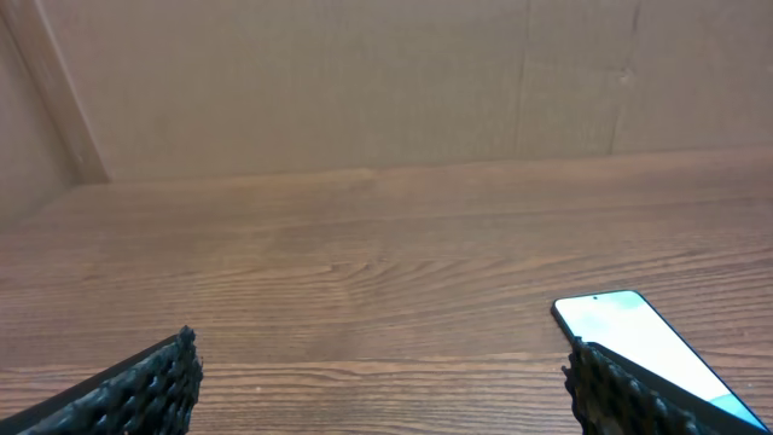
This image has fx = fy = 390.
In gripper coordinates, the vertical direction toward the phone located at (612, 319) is down.
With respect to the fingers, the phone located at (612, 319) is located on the right.
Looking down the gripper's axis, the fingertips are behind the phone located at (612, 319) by 0.171 m.
